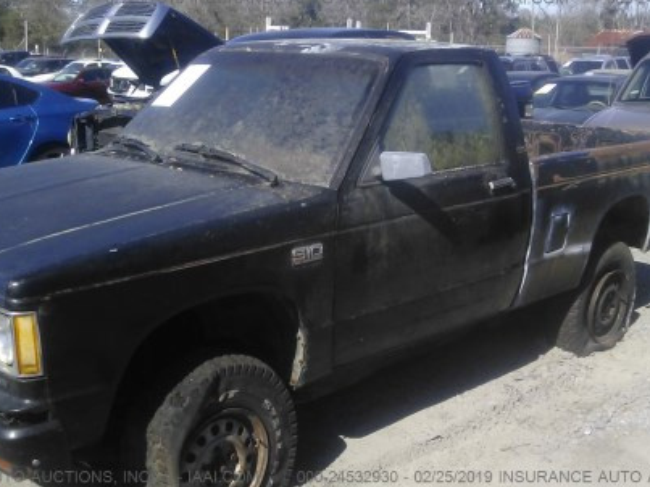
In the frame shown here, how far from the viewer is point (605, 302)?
595 cm

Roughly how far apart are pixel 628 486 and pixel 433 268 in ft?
4.48

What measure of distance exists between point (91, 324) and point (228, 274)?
597 millimetres

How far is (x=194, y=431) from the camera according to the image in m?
3.33

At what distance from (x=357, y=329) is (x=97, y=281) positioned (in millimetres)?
1338

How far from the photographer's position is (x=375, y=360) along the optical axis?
13.5 ft

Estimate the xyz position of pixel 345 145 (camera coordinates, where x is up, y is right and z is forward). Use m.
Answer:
(0.42, 0.09, 3.87)

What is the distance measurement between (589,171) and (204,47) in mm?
5535

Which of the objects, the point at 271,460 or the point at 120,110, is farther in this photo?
the point at 120,110

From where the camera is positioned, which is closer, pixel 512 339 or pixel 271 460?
pixel 271 460

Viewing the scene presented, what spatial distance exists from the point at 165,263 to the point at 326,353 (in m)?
0.96

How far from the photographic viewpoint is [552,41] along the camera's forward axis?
53.6 metres

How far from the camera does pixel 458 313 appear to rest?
4.48m

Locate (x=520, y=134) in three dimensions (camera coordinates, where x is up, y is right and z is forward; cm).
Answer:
(57, 102, 473)

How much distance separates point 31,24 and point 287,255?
170 feet

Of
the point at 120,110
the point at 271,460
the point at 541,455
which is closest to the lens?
the point at 271,460

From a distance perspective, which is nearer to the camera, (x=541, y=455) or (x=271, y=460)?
(x=271, y=460)

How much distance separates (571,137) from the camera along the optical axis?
21.3ft

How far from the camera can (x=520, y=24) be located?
56.0 meters

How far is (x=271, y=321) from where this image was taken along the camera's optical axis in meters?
3.70

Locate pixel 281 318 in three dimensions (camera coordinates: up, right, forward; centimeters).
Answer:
(-31, -18, 368)

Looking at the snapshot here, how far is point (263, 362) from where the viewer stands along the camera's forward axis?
3.67 metres

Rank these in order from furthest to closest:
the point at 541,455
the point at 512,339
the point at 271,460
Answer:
the point at 512,339, the point at 541,455, the point at 271,460
